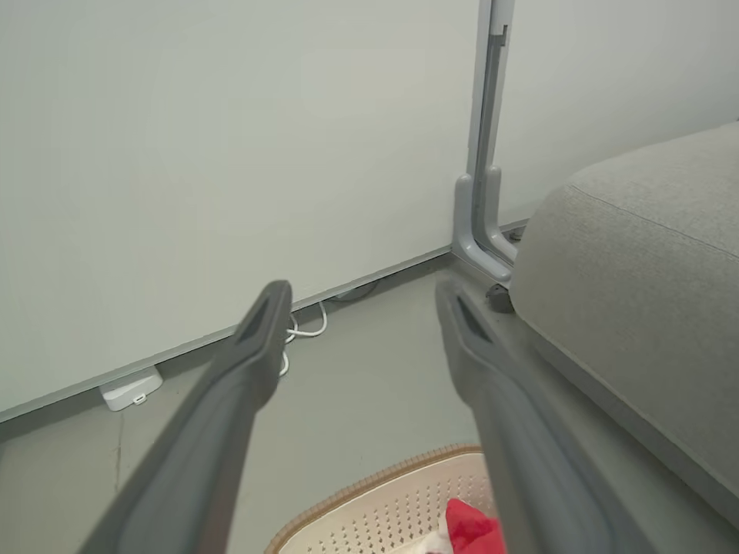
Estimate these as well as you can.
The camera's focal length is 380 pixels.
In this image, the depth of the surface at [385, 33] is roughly 548 millimeters.
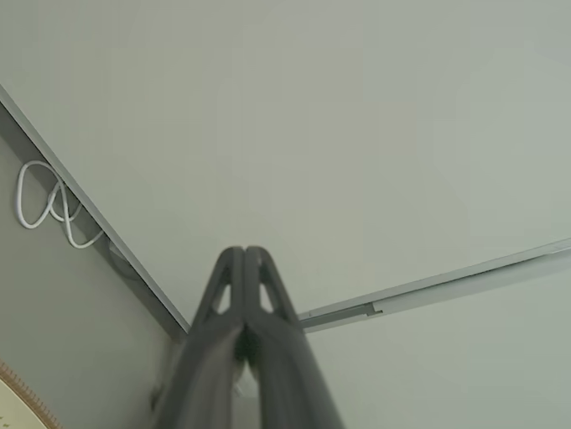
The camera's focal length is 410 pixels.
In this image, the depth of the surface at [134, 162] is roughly 705 millimeters.
